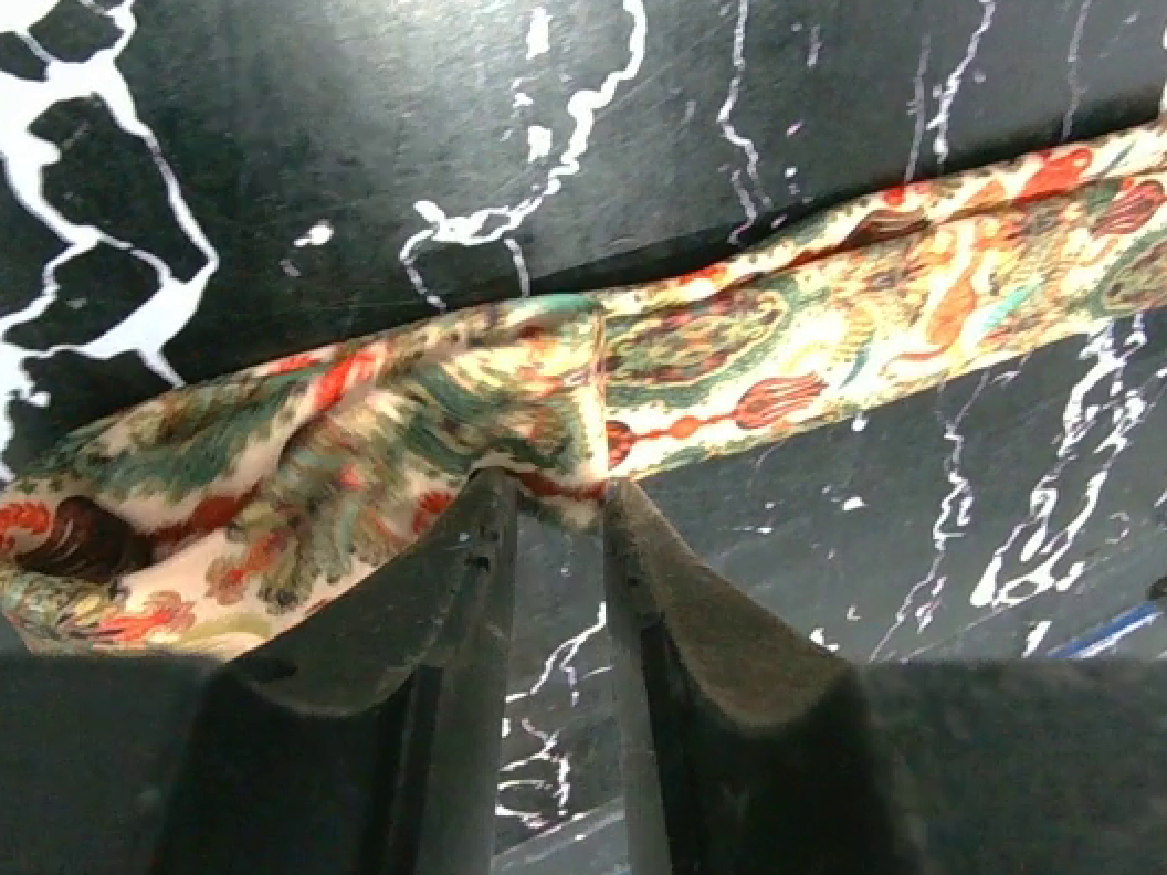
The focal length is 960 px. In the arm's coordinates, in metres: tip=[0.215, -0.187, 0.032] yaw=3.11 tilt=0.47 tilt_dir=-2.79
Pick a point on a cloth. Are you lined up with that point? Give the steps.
Cloth: at (219, 507)
Going straight down, the gripper lands at: (555, 498)
Gap right in the picture ≈ -0.048 m
Gap up in the picture ≈ 0.020 m
Picture right, in the arm's axes = (cos(yaw), sin(yaw)) = (cos(3.11), sin(3.11)) = (-1.000, 0.032)
Picture up, in the arm's axes = (-sin(yaw), cos(yaw)) = (-0.032, -1.000)
Move = gap right × picture right + gap up × picture up = -0.048 × (-1.000, 0.032) + 0.020 × (-0.032, -1.000) = (0.047, -0.022) m
New position = tip + move = (0.215, -0.187) + (0.047, -0.022) = (0.262, -0.209) m
Length of the move = √(0.047² + (-0.022)²) = 0.052 m
Lined up (within 0.02 m)? 0.052 ≥ 0.02, so no
